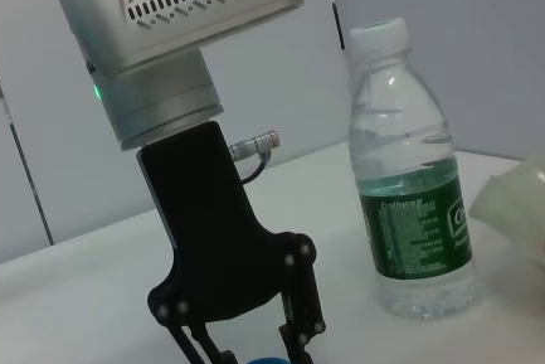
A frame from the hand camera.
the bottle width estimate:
5.7 centimeters
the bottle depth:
43.8 centimeters
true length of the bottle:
17.7 centimeters
